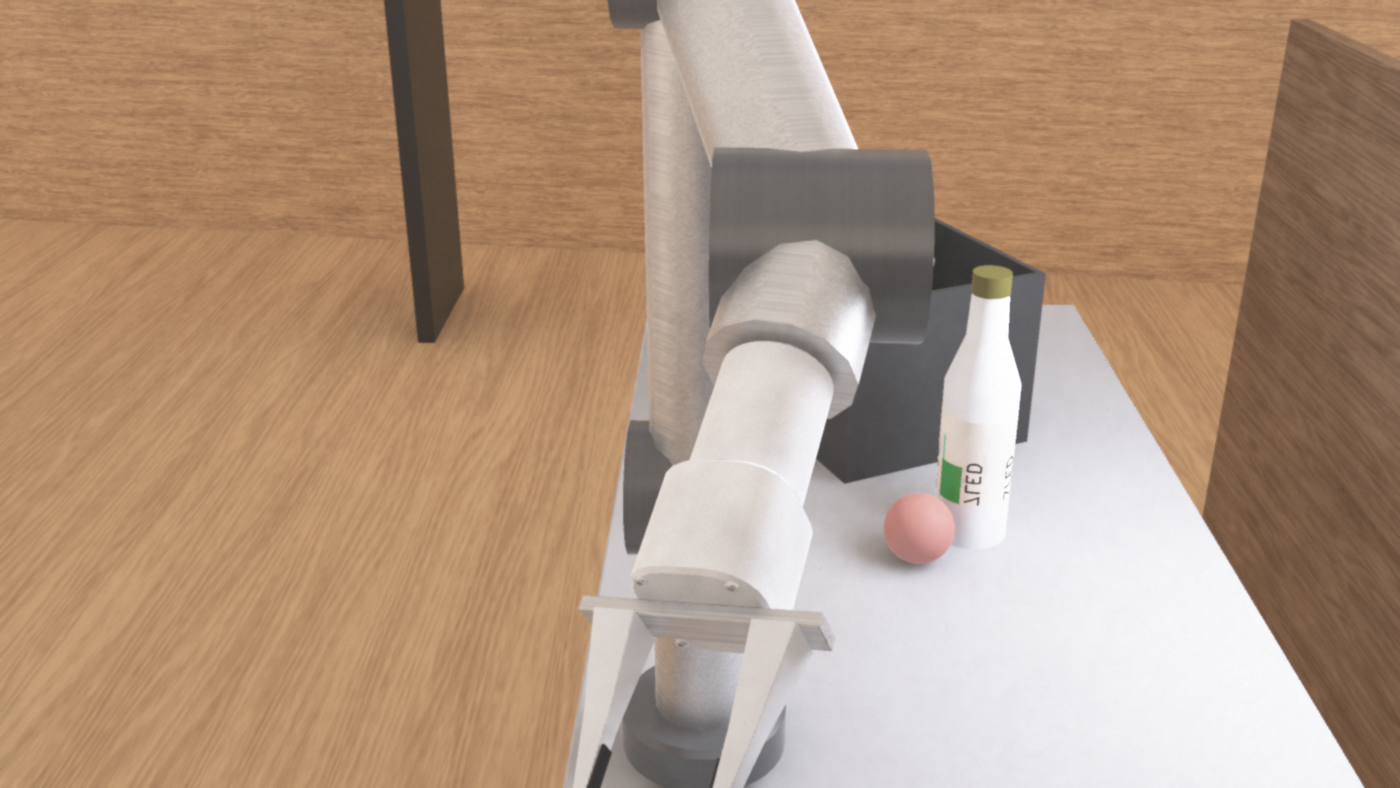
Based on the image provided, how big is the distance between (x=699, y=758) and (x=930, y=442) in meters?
0.49

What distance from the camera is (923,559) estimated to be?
1073 mm

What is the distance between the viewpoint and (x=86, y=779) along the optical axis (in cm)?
209.9

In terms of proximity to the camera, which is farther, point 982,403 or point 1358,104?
point 1358,104

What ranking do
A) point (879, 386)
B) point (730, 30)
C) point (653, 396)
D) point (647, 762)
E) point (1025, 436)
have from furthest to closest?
point (1025, 436), point (879, 386), point (647, 762), point (653, 396), point (730, 30)

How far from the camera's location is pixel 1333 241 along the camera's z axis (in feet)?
4.47

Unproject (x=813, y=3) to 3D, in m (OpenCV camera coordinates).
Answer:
(0.329, -1.132, 3.920)

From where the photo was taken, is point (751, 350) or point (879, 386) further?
point (879, 386)

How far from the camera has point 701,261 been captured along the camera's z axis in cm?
71.8

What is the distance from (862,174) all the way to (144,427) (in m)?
3.01

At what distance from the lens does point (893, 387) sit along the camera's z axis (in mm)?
1195

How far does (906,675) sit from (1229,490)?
0.85m

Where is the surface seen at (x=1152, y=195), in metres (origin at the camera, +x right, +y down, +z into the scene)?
(1.335, -0.586, 3.988)

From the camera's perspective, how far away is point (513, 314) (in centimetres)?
385.7

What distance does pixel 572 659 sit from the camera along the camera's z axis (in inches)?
93.52

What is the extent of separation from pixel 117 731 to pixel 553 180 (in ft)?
8.08

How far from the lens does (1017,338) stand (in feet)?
4.04

